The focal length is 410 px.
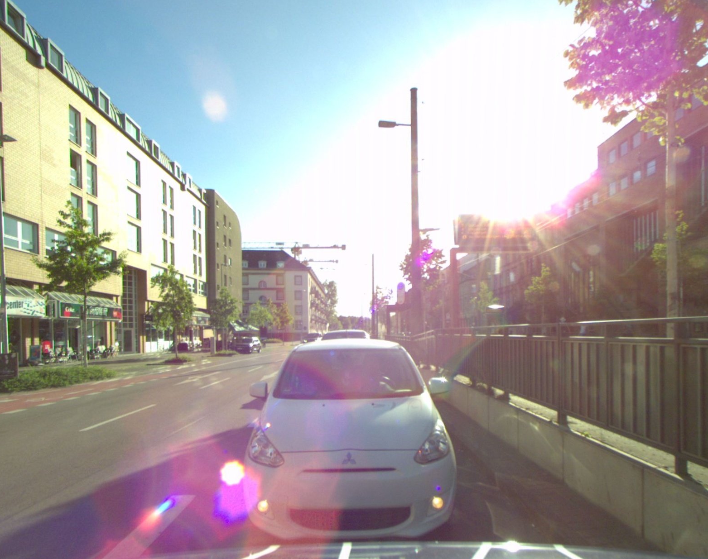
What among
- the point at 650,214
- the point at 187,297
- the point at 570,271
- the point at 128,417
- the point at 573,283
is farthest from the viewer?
the point at 573,283

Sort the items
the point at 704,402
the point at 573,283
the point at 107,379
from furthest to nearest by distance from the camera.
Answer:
the point at 573,283 > the point at 107,379 > the point at 704,402

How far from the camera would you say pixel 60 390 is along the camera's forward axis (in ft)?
47.3

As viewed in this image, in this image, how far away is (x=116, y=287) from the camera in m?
30.7

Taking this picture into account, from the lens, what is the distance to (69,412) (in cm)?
960

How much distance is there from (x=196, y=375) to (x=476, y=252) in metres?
14.6

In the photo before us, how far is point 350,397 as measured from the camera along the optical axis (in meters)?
4.45

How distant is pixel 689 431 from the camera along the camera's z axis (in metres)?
2.28

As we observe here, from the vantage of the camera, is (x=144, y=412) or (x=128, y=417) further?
(x=144, y=412)

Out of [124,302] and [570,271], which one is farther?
[570,271]

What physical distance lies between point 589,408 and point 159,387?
14393mm

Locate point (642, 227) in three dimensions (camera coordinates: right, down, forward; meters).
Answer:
(27.80, -4.69, 41.30)

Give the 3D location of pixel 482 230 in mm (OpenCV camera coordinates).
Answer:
(2611, -937, 8690)

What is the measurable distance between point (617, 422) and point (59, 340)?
30719mm

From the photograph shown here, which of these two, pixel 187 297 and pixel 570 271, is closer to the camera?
pixel 187 297

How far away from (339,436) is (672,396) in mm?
2192

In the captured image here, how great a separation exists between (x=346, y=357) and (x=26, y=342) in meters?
25.8

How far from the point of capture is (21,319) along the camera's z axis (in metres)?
22.5

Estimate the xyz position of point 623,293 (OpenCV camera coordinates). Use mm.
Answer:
(30199, 1853, 46911)

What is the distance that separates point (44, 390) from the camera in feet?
46.2

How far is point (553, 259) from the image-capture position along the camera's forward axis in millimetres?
56381

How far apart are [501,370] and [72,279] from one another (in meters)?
18.5

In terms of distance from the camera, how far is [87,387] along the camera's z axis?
49.8ft
